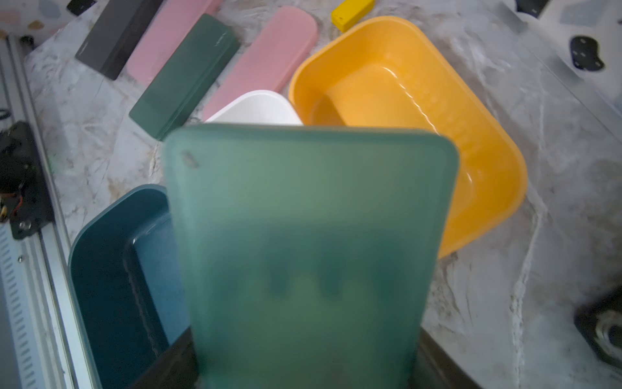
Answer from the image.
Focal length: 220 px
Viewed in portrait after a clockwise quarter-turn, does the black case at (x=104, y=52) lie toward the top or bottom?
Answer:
top
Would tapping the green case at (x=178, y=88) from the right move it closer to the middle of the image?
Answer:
no
